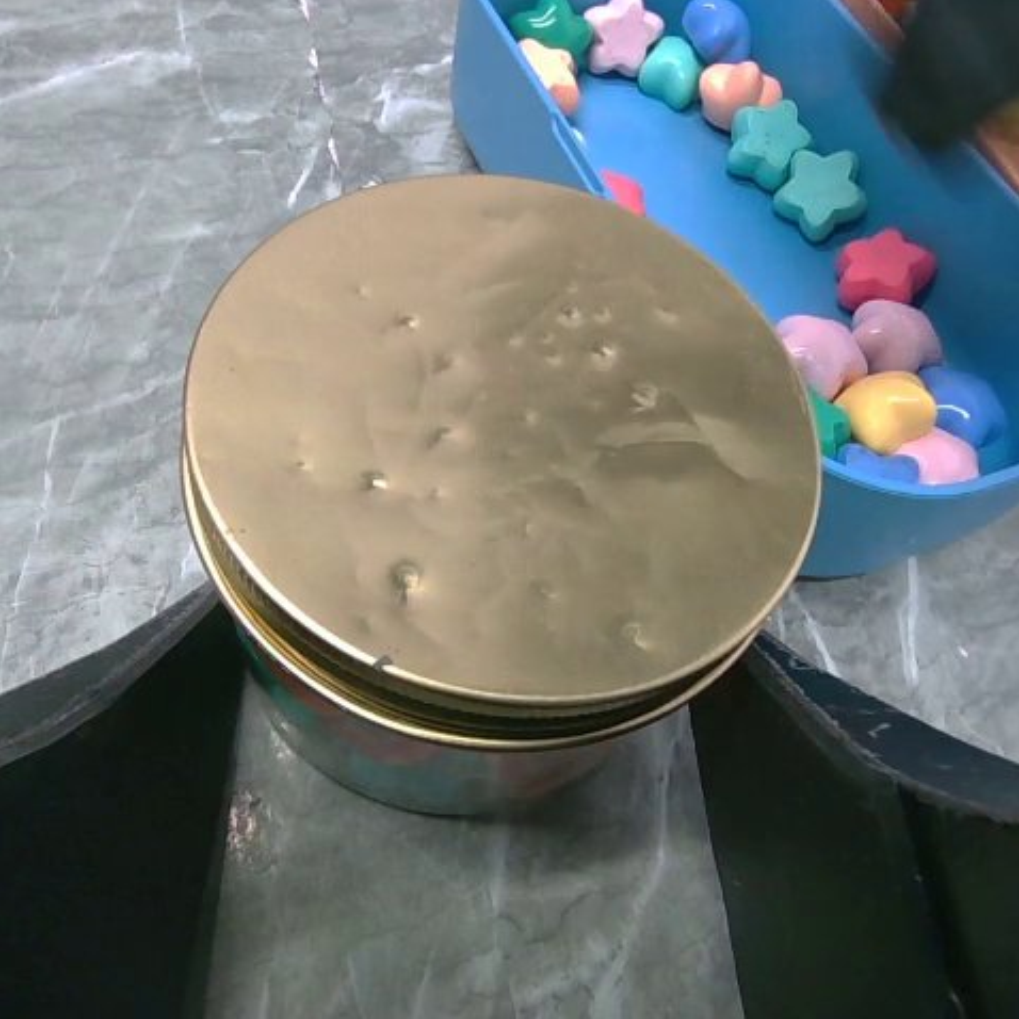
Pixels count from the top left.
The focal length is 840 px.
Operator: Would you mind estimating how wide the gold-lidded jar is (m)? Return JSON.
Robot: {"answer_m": 0.08}
